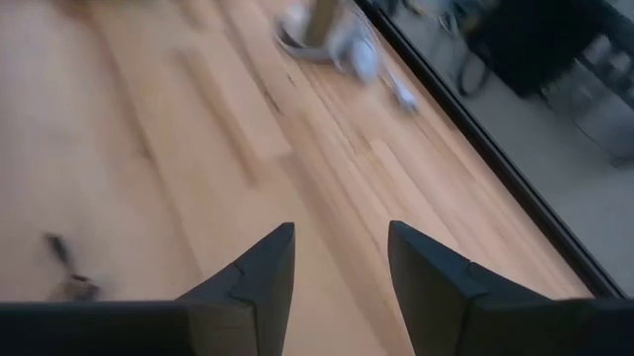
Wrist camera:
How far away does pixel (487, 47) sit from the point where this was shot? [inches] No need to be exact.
~86 in
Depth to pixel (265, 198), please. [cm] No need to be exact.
~32 cm
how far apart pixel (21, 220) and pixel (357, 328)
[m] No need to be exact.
~0.29 m
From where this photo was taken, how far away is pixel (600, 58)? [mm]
~2360 mm
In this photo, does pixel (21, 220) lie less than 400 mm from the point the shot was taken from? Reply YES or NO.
YES
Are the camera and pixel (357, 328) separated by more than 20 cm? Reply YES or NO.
YES
